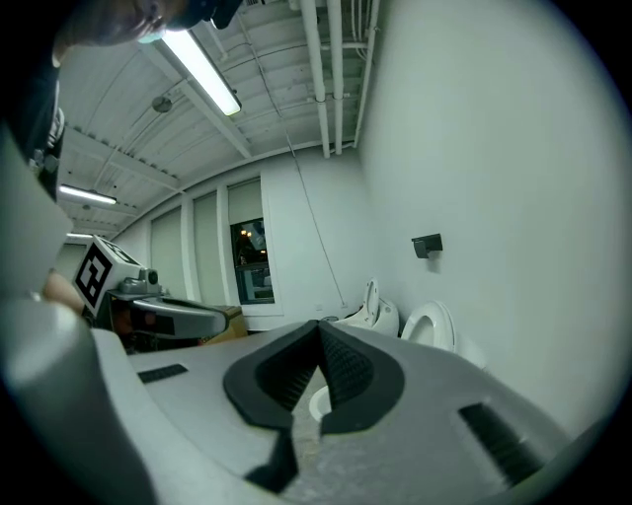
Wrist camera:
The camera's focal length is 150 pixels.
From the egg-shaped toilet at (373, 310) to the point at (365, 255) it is 0.94 metres.
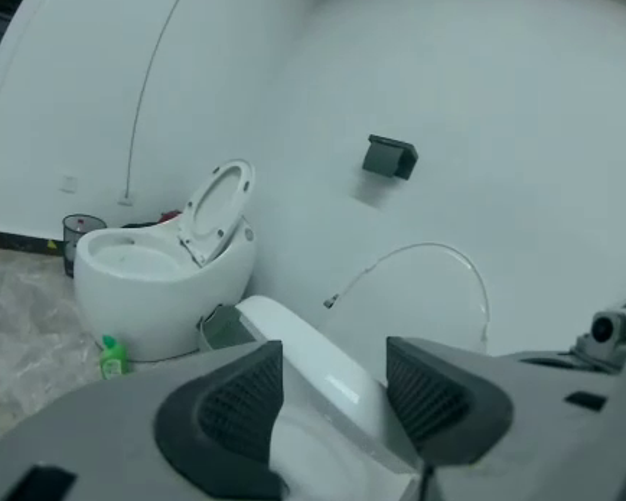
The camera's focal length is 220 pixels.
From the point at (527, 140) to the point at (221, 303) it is 1.26 metres.
